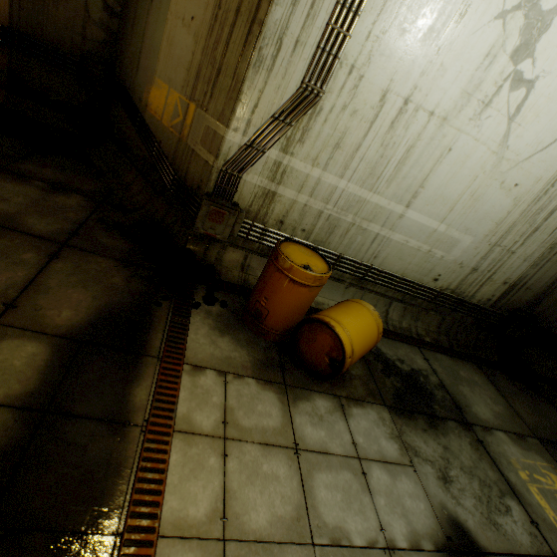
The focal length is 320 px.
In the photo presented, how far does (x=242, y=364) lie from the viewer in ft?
12.5

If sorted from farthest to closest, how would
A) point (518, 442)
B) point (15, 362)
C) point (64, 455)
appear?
point (518, 442) > point (15, 362) > point (64, 455)

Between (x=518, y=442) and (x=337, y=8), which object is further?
(x=518, y=442)

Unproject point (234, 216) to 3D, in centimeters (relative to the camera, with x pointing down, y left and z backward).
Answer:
(-91, 65, -462)

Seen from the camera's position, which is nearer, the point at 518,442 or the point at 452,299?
the point at 518,442

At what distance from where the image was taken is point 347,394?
13.8 feet

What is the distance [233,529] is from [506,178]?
581 cm

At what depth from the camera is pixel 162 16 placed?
4.86 metres

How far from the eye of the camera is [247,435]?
3114 millimetres

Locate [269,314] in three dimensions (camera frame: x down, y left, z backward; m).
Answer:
(0.46, 0.12, -4.11)

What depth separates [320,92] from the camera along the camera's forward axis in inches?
157

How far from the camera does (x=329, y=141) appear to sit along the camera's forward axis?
14.4 feet

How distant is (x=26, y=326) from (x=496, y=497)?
18.0 ft

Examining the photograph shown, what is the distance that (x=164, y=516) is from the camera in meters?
2.32

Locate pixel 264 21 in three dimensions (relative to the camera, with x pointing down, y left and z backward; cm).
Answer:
(-294, 16, -354)

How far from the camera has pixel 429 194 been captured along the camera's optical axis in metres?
5.07

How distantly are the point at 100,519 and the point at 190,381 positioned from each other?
1.32 meters

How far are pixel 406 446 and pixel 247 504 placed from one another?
220 centimetres

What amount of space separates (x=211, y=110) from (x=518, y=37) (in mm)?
3950

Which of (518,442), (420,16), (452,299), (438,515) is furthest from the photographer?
(452,299)

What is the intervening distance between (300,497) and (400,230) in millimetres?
4110

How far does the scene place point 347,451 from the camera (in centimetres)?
350
